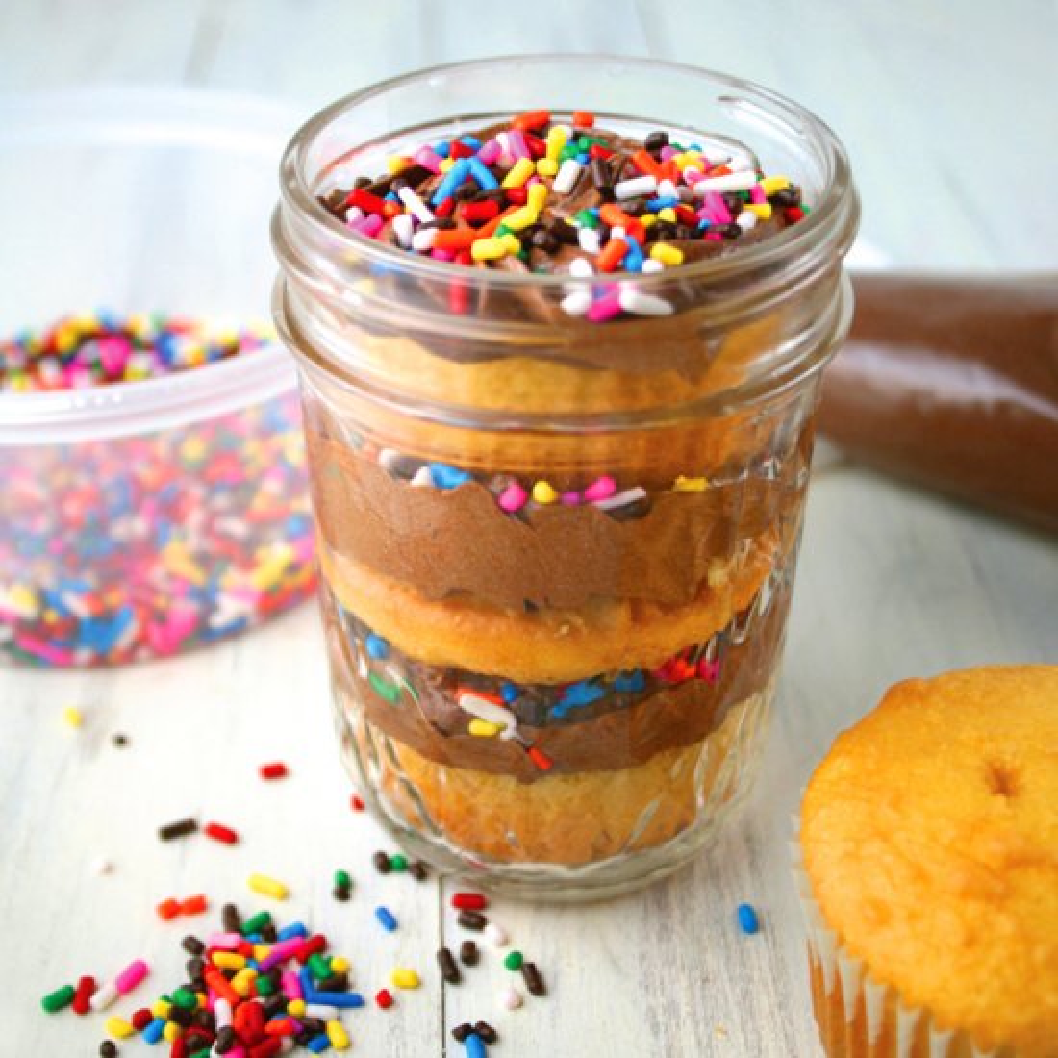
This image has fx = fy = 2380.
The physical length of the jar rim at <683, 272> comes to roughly 7 centimetres.
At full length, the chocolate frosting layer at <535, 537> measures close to 6 centimetres.
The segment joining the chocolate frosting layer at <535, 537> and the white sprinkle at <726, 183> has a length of 5 centimetres.
